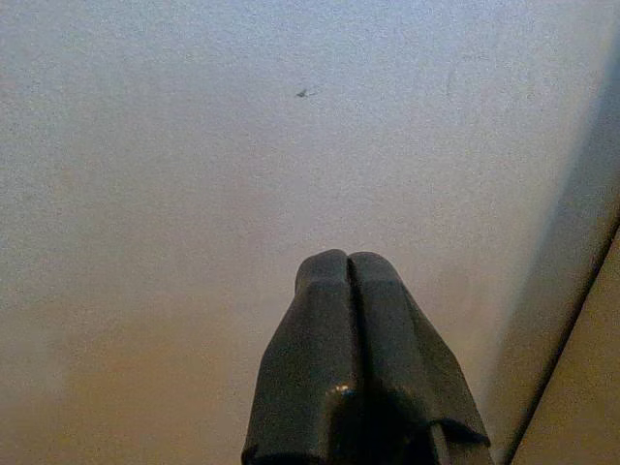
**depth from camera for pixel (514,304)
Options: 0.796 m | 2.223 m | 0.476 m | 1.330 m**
0.476 m

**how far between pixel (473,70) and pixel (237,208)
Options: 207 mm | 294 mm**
207 mm

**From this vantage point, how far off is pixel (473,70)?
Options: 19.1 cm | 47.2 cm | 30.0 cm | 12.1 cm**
30.0 cm

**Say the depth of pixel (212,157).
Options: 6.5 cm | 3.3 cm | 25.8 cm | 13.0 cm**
25.8 cm

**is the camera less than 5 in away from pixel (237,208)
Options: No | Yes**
No

